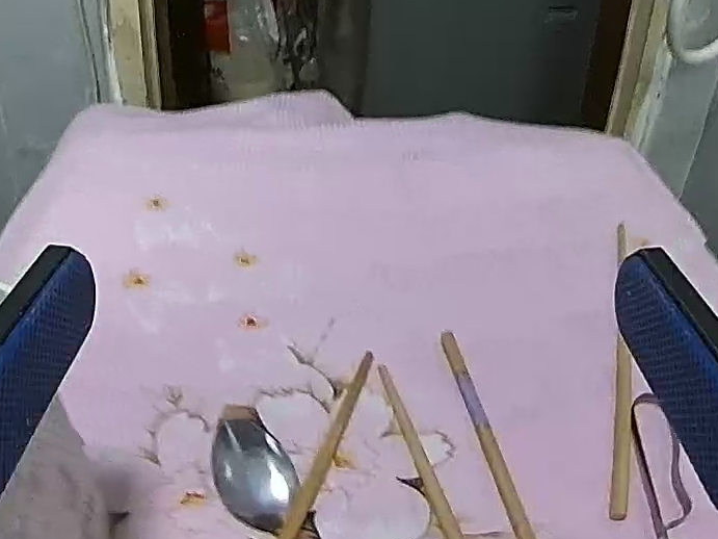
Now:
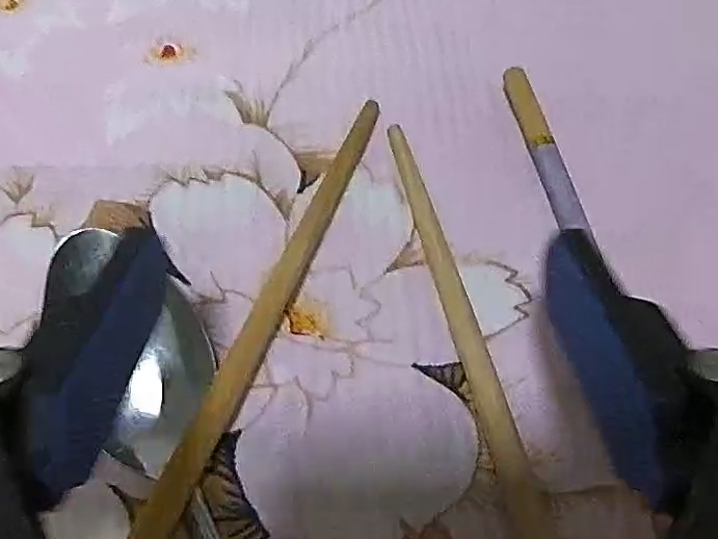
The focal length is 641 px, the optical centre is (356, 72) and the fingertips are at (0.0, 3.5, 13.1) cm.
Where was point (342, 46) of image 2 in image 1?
[351, 319]
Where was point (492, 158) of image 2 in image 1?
[435, 379]
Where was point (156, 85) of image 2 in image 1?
[245, 341]
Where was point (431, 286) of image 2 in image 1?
[404, 444]
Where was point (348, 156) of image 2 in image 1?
[358, 382]
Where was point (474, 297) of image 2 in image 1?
[426, 448]
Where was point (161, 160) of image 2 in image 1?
[256, 383]
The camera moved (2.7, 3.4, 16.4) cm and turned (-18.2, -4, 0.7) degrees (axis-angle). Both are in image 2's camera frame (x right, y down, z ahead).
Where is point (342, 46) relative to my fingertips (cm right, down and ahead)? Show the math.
Match in image 1: (351, 319)
Lens distortion: too large to triangulate
Depth by eye: about 20.6 cm
Right of the camera = (x - centre x) * depth / focal length = (342 - 356) * 20.6 / 641 = -0.4 cm
Down from the camera = (y - centre y) * depth / focal length = (46 - 72) * 20.6 / 641 = -0.8 cm
From the fingertips = (right, down, depth) - fingertips = (-0.4, -0.8, 20.6) - (0.0, 3.5, 13.1) = (-0.4, -4.3, 7.5) cm
Is that point where the fingertips would close? no
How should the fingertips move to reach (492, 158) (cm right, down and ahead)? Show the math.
Match in image 1: (435, 379)
Lens distortion: too large to triangulate
Depth by eye: about 17.5 cm
Right of the camera = (x - centre x) * depth / focal length = (492 - 356) * 17.5 / 641 = 3.7 cm
Down from the camera = (y - centre y) * depth / focal length = (158 - 72) * 17.5 / 641 = 2.3 cm
From the fingertips = (right, down, depth) - fingertips = (3.7, 2.3, 17.5) - (0.0, 3.5, 13.1) = (3.7, -1.2, 4.4) cm
Is that point where the fingertips would close? no
